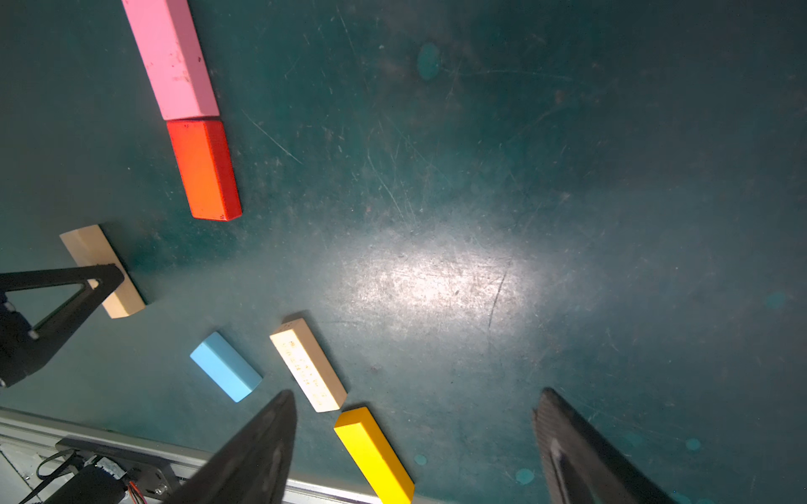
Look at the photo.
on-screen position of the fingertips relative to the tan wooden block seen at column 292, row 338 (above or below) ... below
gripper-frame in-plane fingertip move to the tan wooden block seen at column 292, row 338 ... left by 3.5 inches, then down by 2.6 inches
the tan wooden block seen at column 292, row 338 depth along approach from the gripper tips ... 4.0 inches
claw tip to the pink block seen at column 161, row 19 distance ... 8.7 inches
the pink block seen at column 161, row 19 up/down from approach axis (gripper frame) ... up by 4.8 inches
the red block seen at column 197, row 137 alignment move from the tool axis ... left by 5.2 inches, then up by 2.6 inches
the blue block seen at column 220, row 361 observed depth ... 9.7 inches
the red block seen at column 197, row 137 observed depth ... 6.9 inches
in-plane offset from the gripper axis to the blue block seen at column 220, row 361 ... left by 6.5 inches, then down by 4.1 inches
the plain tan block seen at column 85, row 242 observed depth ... 9.0 inches
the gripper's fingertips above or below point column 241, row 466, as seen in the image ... above
